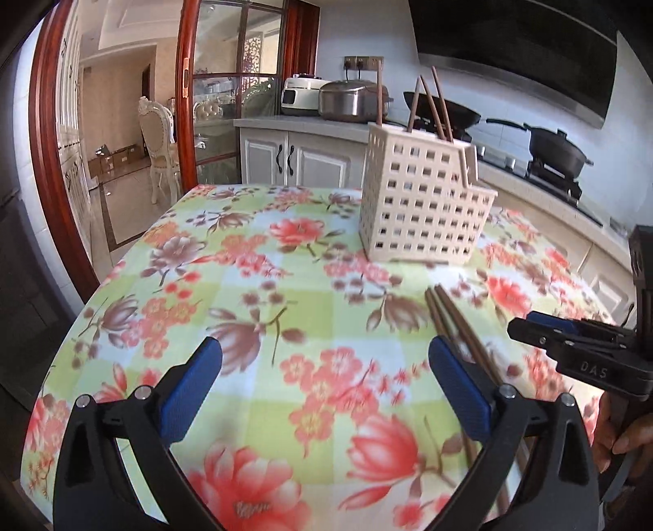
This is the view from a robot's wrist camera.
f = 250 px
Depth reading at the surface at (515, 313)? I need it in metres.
0.233 metres
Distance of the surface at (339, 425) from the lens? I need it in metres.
0.143 metres
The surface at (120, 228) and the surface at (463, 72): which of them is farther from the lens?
the surface at (120, 228)
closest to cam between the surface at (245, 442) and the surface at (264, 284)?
the surface at (245, 442)
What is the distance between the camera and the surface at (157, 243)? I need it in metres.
0.294 metres
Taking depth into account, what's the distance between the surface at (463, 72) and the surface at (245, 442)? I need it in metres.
1.404 metres
